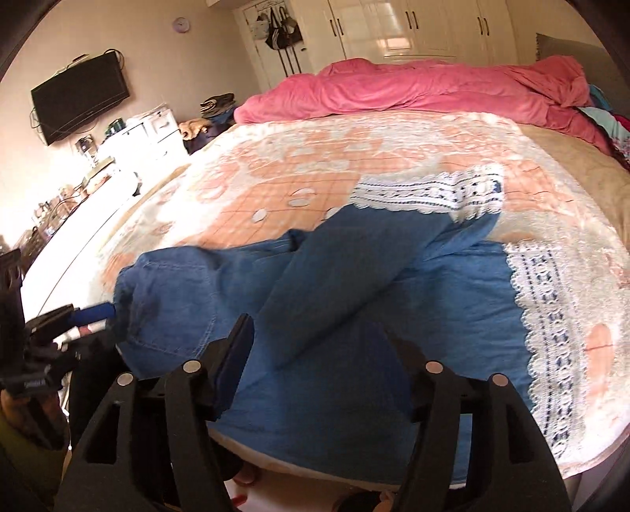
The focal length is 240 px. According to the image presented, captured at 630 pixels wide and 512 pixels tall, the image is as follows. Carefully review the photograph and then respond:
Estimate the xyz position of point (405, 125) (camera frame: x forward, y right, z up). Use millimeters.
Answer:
(511, 234, 339)

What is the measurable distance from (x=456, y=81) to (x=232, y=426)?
3.288 feet

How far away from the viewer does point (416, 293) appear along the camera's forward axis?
178 mm

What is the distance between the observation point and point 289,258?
0.217 meters

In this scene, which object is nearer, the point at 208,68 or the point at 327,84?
the point at 327,84

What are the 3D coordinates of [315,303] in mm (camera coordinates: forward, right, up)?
(185, 2, -34)

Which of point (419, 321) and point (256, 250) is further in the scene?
point (256, 250)

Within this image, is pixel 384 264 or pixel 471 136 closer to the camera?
pixel 384 264

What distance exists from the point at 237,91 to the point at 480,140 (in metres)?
3.068

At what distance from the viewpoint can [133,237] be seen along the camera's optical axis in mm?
434

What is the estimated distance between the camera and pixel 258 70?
2.655 meters

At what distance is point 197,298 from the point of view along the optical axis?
23.6 cm

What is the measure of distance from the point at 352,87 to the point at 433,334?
2.764 feet

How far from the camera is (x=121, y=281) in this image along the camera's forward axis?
241 mm

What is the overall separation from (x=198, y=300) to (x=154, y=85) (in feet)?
7.569

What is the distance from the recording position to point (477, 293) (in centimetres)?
16.1

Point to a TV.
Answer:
(79, 102)

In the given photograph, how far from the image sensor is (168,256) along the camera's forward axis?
0.273m
